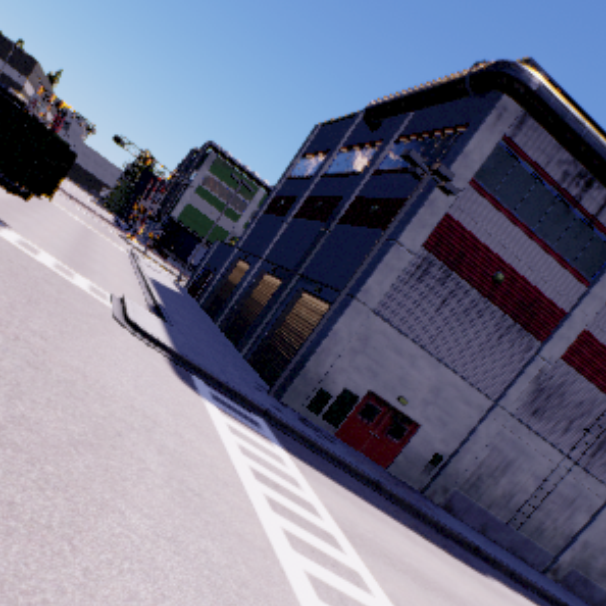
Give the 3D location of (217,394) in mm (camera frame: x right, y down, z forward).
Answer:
(-2634, 2834, 19403)

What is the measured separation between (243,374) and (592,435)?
15902mm

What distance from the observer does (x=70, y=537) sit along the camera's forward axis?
5.92 meters

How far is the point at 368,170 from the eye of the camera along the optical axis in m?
34.1

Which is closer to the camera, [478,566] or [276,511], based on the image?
[276,511]

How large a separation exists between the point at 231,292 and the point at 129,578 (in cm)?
3749

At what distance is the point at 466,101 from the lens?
2979 cm

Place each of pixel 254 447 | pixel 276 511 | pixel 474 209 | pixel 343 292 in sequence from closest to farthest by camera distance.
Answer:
pixel 276 511 < pixel 254 447 < pixel 343 292 < pixel 474 209

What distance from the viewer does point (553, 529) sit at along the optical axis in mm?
31122

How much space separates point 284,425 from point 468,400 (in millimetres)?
10362

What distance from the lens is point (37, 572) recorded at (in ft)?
16.4

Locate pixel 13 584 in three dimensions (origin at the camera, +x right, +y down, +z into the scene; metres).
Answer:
(-2.31, 2.25, 4.64)

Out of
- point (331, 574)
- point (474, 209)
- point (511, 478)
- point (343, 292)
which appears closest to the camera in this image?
point (331, 574)

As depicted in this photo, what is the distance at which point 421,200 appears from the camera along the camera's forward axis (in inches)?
1050

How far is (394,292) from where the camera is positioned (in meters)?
26.9

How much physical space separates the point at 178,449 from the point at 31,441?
415 cm

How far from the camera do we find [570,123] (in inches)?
1030

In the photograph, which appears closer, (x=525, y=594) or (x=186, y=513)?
(x=186, y=513)

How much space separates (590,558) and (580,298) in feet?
41.7

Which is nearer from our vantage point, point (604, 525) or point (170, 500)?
point (170, 500)

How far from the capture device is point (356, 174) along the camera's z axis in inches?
1422

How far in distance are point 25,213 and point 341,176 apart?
1686cm

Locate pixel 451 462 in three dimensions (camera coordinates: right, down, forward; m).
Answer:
(6.23, 7.03, 28.72)
